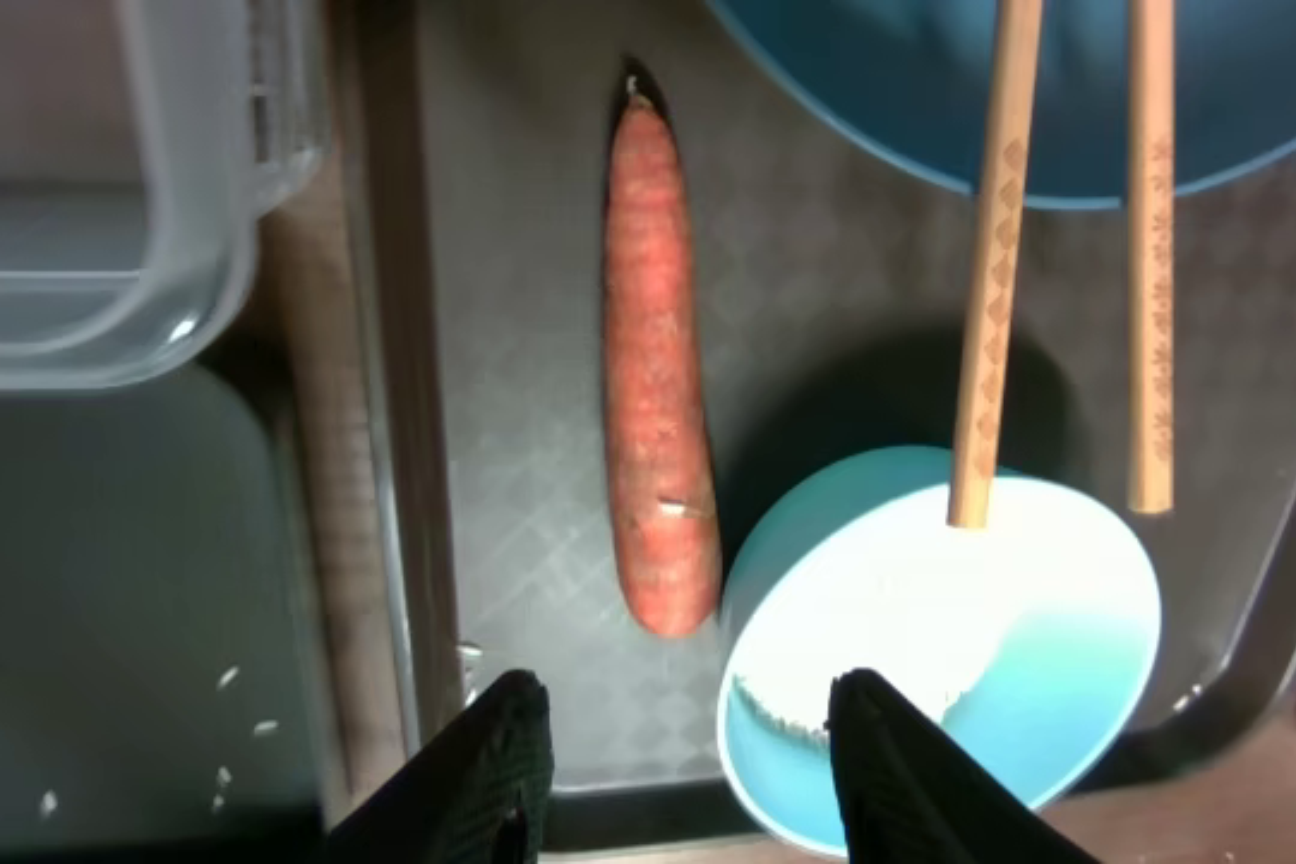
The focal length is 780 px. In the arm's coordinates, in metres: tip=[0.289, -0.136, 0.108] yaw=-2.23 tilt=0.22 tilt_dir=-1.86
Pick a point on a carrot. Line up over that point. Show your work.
Carrot: at (654, 418)
Spot straight below the gripper: (589, 401)
Error right in the image ~ 0.013 m
Error up in the image ~ 0.003 m
Image right, in the arm's axes = (cos(yaw), sin(yaw)) = (cos(-2.23), sin(-2.23)) = (-0.612, -0.790)
Image up, in the arm's axes = (-sin(yaw), cos(yaw)) = (0.790, -0.612)
Move = error right * image right + error up * image up = 0.013 * (-0.612, -0.790) + 0.003 * (0.790, -0.612) = (-0.006, -0.012) m
Goal = tip + move = (0.289, -0.136) + (-0.006, -0.012) = (0.283, -0.148) m
Length of the move = sqrt((-0.006)**2 + (-0.012)**2) = 0.013 m
Already lined up (within 0.02 m)? 0.013 < 0.02, so yes
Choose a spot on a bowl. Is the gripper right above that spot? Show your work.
Bowl: at (1057, 555)
Spot straight below the gripper: (589, 401)
Error right in the image ~ 0.126 m
Error up in the image ~ -0.043 m
Image right, in the arm's axes = (cos(yaw), sin(yaw)) = (cos(-2.23), sin(-2.23)) = (-0.612, -0.790)
Image up, in the arm's axes = (-sin(yaw), cos(yaw)) = (0.790, -0.612)
Move = error right * image right + error up * image up = 0.126 * (-0.612, -0.790) + (-0.043) * (0.790, -0.612) = (-0.111, -0.073) m
Goal = tip + move = (0.289, -0.136) + (-0.111, -0.073) = (0.178, -0.209) m
Length of the move = sqrt((-0.111)**2 + (-0.073)**2) = 0.133 m
Lined up (within 0.02 m)? 0.133 >= 0.02, so no
